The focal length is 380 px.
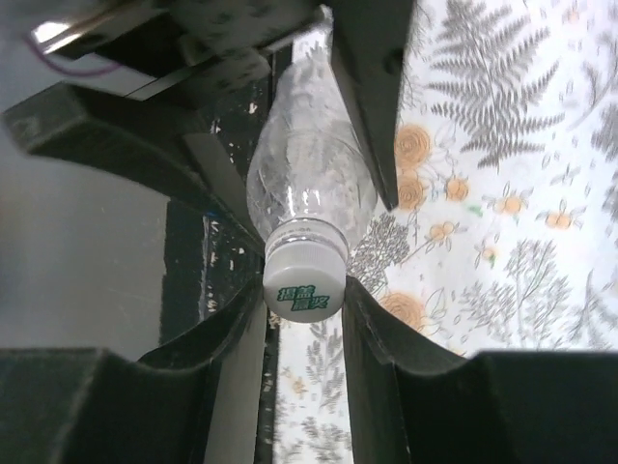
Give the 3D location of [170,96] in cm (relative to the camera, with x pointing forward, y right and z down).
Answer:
(14.0, -5.1, -5.2)

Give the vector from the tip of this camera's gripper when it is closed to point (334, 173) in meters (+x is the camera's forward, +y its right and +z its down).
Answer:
(0.005, 0.012, -0.045)

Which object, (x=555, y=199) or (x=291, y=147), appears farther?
(x=555, y=199)

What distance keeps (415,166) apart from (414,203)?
32 mm

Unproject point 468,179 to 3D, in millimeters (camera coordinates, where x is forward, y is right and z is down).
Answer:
(310, 131, -47)

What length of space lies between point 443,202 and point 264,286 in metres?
0.229

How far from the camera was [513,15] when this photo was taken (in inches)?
12.26

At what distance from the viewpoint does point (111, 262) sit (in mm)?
441

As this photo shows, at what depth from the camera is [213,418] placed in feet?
0.214

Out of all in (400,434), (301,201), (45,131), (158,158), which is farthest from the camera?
(301,201)

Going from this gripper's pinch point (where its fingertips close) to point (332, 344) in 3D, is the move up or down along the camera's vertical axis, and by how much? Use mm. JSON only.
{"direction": "down", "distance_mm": 77}

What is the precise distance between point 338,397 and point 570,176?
256mm

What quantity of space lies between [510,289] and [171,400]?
0.298 meters

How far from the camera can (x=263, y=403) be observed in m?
0.356

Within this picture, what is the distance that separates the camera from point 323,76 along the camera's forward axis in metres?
0.202

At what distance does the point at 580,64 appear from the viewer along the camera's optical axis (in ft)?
0.951

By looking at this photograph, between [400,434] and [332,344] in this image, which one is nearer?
[400,434]

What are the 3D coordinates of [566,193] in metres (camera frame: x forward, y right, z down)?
(0.284, 0.194, -0.032)

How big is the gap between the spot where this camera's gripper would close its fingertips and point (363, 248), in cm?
19.2

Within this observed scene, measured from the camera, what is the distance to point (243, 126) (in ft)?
1.311

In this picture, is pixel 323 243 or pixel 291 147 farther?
pixel 291 147

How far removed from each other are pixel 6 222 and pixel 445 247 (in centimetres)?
57.4

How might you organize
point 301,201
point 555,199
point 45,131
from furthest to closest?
1. point 555,199
2. point 301,201
3. point 45,131

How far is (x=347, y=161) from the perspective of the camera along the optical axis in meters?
0.160

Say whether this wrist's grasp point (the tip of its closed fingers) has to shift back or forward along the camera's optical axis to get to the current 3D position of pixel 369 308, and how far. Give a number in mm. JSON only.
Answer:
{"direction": "back", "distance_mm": 42}

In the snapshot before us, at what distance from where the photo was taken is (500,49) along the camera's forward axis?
31.2cm

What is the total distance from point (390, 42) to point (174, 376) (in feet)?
0.343
